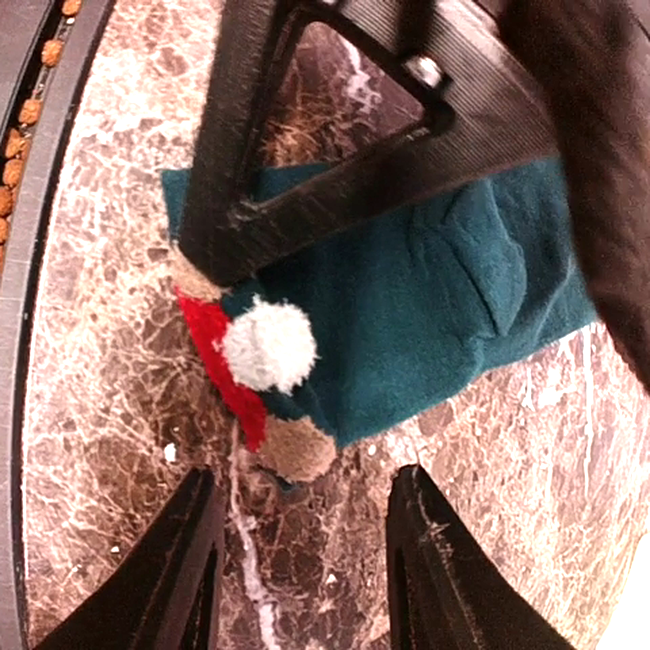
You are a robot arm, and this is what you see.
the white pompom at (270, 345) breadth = 22 millimeters
